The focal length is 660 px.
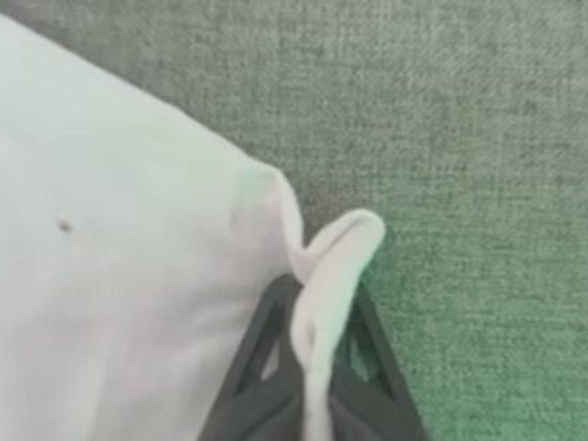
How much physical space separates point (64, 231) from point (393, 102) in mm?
52

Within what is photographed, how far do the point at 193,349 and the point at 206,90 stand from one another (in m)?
0.04

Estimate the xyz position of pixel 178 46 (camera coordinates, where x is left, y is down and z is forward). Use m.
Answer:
(0.017, -0.026, 0.099)

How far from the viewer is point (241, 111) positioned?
0.10 metres

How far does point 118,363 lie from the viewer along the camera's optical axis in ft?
0.30

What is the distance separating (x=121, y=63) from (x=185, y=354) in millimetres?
44

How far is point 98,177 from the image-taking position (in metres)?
0.09

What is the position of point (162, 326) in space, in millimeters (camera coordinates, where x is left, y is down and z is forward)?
(18, 15, 93)

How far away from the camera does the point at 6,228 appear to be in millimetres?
92

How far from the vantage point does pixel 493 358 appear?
0.342 ft

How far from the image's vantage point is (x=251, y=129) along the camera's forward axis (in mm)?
99

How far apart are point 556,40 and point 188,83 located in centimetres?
5.9

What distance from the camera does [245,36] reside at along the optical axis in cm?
10.0

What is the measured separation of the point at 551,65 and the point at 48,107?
7.7 cm

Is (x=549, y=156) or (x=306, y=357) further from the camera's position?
(x=549, y=156)

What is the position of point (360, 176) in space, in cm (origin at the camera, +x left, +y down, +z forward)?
(-1.0, -0.7, 10.1)

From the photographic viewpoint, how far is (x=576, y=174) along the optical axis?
4.15 inches

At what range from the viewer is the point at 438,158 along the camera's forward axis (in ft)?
0.34
